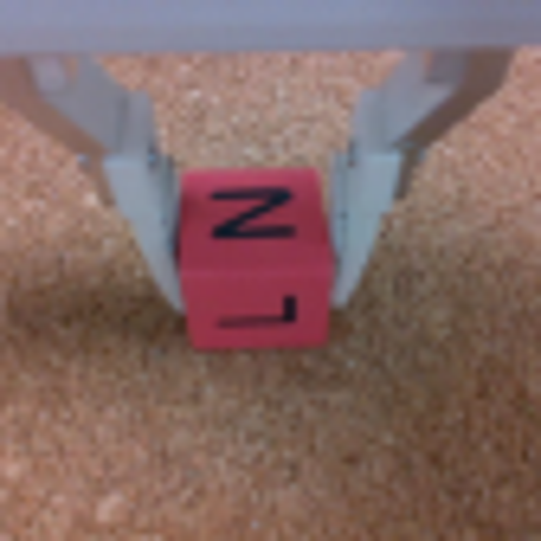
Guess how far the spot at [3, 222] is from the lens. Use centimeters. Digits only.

20.1

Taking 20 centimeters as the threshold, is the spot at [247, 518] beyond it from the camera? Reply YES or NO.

NO.

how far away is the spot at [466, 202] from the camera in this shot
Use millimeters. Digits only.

201

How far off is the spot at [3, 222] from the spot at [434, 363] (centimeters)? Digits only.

12.9

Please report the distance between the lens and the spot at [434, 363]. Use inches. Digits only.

6.6

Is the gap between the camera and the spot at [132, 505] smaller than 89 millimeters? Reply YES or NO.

NO.

